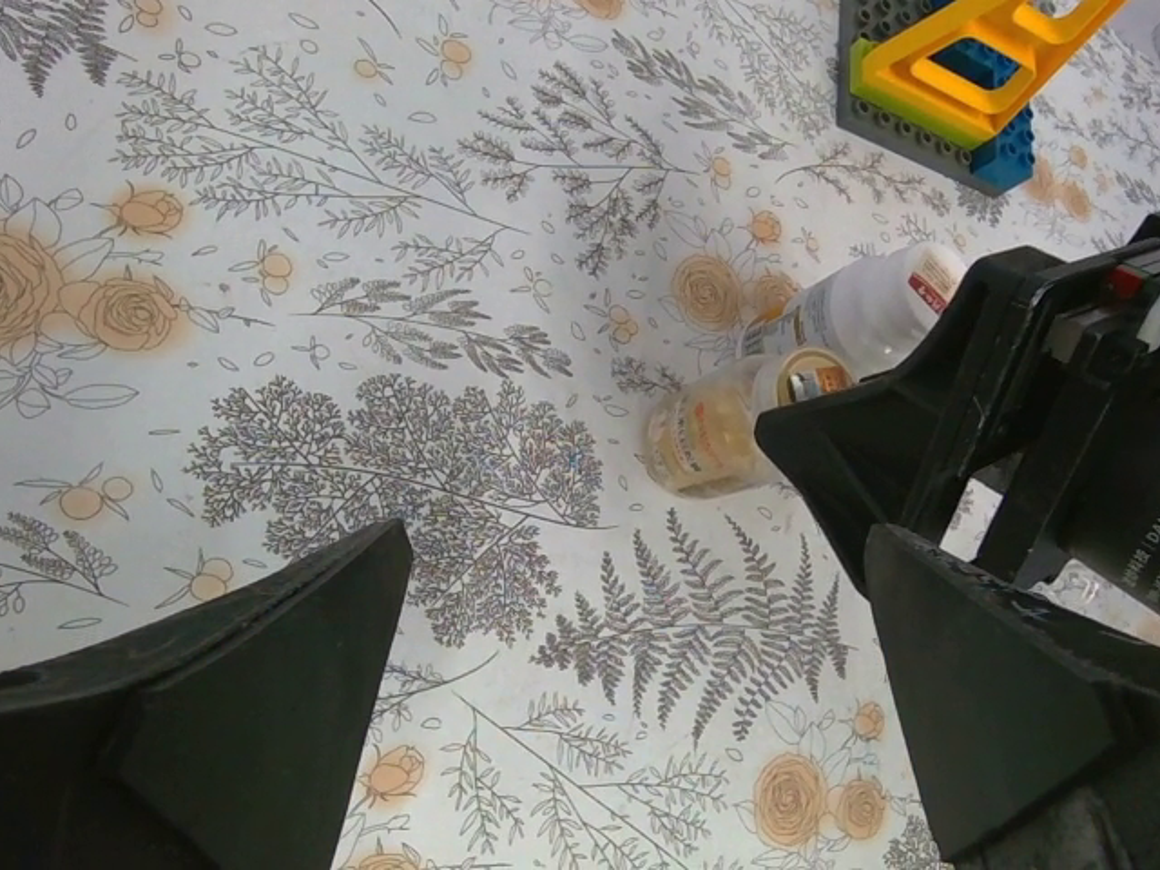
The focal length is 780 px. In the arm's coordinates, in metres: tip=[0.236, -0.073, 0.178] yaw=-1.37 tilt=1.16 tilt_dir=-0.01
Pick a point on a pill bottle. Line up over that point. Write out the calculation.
Pill bottle: pixel (702, 457)
Where the gripper would land: (442, 585)
Gap right in the image ≈ 0.082 m
Gap up in the image ≈ 0.048 m
Image right, in the arm's axes = (cos(yaw), sin(yaw)) = (cos(-1.37), sin(-1.37)) = (0.199, -0.980)
Image up, in the arm's axes = (-sin(yaw), cos(yaw)) = (0.980, 0.199)
Move = gap right · image right + gap up · image up = 0.082 · (0.199, -0.980) + 0.048 · (0.980, 0.199) = (0.063, -0.071) m
New position = tip + move = (0.236, -0.073) + (0.063, -0.071) = (0.299, -0.144) m
Length of the move = √(0.063² + (-0.071)²) = 0.095 m
Lined up before moving (within 0.02 m)? 0.095 ≥ 0.02, so no
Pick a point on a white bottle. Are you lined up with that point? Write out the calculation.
White bottle: pixel (863, 316)
Where the gripper would land: (442, 585)
Gap right in the image ≈ 0.136 m
Gap up in the image ≈ 0.103 m
Image right, in the arm's axes = (cos(yaw), sin(yaw)) = (cos(-1.37), sin(-1.37)) = (0.199, -0.980)
Image up, in the arm's axes = (-sin(yaw), cos(yaw)) = (0.980, 0.199)
Move = gap right · image right + gap up · image up = 0.136 · (0.199, -0.980) + 0.103 · (0.980, 0.199) = (0.128, -0.113) m
New position = tip + move = (0.236, -0.073) + (0.128, -0.113) = (0.364, -0.186) m
Length of the move = √(0.128² + (-0.113)²) = 0.171 m
Lined up (within 0.02 m)? 0.171 ≥ 0.02, so no
